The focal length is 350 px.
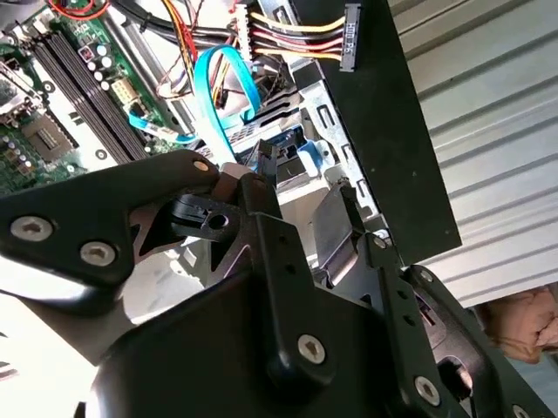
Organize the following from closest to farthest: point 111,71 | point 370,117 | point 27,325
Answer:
point 27,325
point 370,117
point 111,71

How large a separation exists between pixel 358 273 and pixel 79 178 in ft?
0.273

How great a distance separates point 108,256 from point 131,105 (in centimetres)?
28.7

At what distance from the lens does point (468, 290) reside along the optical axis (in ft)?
1.441

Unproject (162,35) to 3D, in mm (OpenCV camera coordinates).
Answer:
(-86, -129, 257)

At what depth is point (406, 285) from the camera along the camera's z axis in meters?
0.101

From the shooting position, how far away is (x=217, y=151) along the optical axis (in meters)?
0.157

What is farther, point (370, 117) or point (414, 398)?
point (370, 117)

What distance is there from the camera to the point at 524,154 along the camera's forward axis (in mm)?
348

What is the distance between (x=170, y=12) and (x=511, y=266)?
1.489ft

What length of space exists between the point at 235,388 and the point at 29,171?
402mm

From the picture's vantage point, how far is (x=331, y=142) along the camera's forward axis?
177 mm

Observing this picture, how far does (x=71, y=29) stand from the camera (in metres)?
0.292

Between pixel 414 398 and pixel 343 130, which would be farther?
pixel 343 130

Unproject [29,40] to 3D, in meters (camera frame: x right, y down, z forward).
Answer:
(-0.208, -0.140, 0.286)

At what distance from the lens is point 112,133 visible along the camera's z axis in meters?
0.334

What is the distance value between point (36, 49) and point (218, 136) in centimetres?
25.3

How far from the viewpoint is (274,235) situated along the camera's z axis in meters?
0.089

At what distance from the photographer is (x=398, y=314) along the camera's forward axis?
86mm

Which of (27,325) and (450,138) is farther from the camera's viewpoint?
(450,138)

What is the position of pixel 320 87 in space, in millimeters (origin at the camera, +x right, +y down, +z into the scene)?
(20, -57, 164)

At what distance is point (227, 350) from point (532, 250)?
1.523 ft

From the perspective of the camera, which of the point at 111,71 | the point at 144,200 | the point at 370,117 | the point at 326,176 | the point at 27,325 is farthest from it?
the point at 111,71
